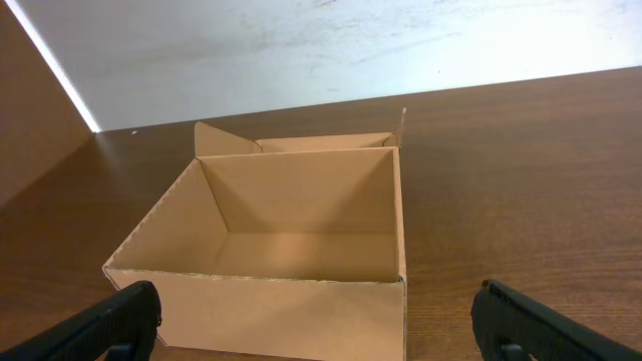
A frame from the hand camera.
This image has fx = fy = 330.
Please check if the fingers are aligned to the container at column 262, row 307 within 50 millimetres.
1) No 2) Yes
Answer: 1
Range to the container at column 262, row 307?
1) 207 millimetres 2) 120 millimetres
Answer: 1
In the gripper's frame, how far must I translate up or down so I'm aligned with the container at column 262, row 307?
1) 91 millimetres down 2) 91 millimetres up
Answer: 1
